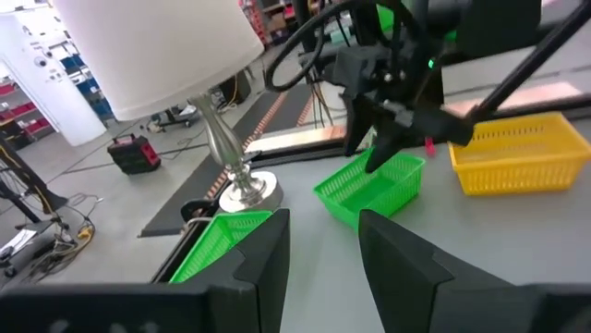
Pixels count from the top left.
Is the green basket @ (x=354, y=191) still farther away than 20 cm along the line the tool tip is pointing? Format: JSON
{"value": true}

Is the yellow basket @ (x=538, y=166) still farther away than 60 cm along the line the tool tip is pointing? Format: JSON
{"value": false}

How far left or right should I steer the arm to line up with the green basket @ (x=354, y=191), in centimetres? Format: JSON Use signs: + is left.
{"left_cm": -8.7}

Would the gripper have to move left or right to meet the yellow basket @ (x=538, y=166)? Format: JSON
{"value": "right"}

